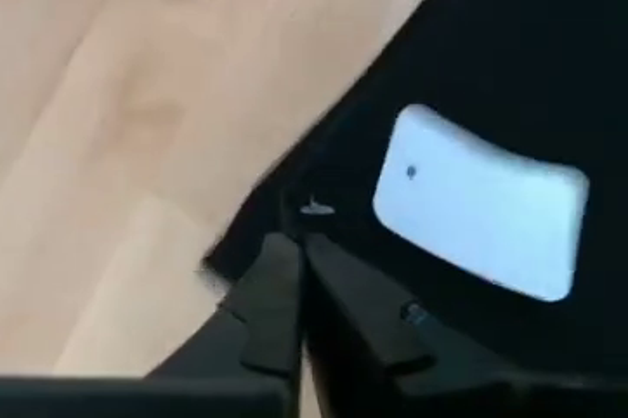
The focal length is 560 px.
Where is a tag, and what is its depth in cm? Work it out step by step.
Position in the image: (483, 202)
Endpoints: (383, 164), (578, 244)
Apparent size = √((578 - 383)² + (244 - 164)²) = 211 px
Physical size ≈ 6.4 cm
Depth = focal length · physical size / apparent size = 560 · 6.4 / 211 = 17.0 cm
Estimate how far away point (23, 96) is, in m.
0.209
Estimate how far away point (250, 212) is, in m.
0.188
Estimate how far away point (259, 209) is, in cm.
18.8
